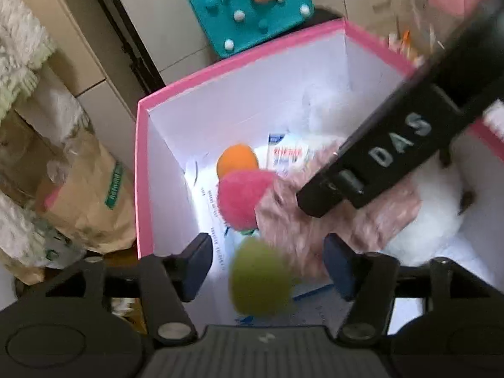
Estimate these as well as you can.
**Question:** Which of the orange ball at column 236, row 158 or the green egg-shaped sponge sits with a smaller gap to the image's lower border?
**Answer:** The green egg-shaped sponge

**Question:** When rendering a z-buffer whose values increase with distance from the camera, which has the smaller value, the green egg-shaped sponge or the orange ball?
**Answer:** The green egg-shaped sponge

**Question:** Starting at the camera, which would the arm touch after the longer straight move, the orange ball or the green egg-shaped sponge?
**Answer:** The orange ball

